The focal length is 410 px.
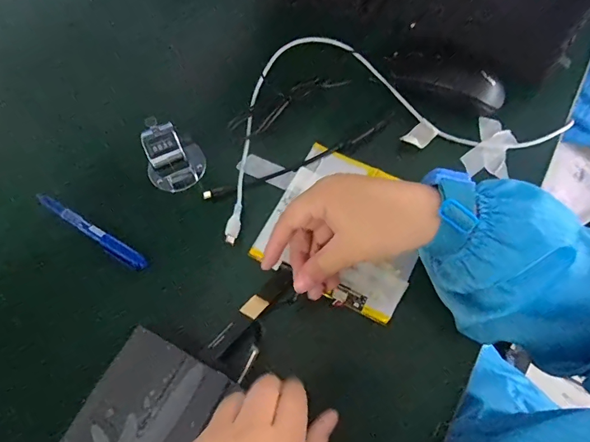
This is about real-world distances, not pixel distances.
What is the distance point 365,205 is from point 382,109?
16.2 cm

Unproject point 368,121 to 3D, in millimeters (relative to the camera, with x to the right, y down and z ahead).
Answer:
(70, -96, 395)

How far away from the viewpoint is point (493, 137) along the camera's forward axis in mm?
383

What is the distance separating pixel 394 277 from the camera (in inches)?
13.25

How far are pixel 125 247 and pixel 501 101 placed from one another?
36.5 cm

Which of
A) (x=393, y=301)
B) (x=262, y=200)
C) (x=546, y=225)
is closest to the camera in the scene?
(x=546, y=225)

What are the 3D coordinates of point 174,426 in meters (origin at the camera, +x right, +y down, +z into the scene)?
(-0.096, 0.163, 0.326)

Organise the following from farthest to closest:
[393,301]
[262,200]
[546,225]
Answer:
1. [262,200]
2. [393,301]
3. [546,225]

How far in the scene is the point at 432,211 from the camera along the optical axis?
261 mm

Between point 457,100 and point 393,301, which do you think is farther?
point 457,100

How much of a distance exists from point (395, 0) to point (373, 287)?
263 millimetres

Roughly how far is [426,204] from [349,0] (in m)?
0.26

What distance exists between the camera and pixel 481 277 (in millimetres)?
271

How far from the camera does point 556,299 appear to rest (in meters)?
0.27

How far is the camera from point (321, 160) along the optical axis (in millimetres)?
381

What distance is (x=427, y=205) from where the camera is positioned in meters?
0.26

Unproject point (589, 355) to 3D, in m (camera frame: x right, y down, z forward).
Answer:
(0.206, 0.094, 0.286)

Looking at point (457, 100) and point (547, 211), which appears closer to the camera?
point (547, 211)

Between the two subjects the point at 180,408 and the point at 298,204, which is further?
the point at 180,408

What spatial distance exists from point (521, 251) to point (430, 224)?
0.06m

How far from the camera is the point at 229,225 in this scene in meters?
0.35

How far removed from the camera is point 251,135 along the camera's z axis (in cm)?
39.7

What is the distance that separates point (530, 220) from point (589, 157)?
117.0 centimetres
